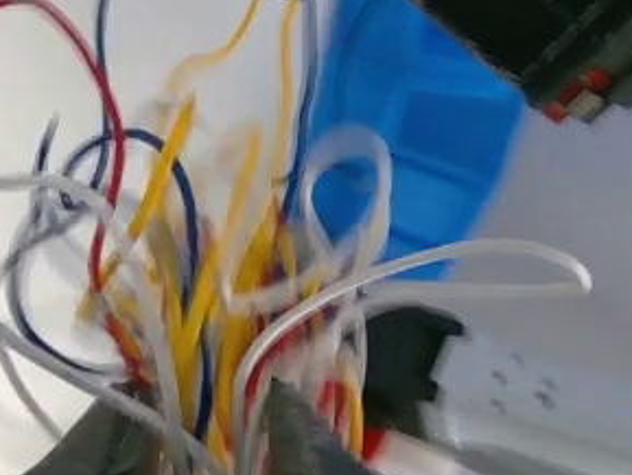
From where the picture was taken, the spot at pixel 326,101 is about 637 mm away.
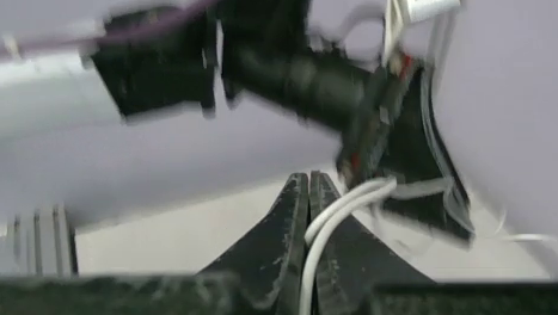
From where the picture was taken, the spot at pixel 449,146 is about 1037 mm away.
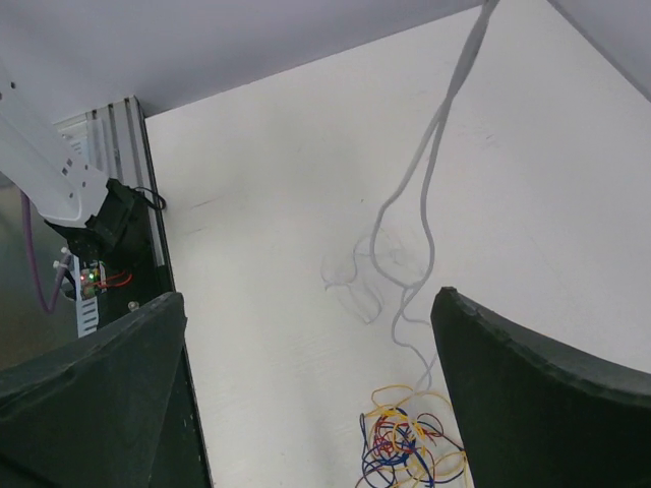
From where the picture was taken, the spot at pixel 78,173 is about 467 mm away.
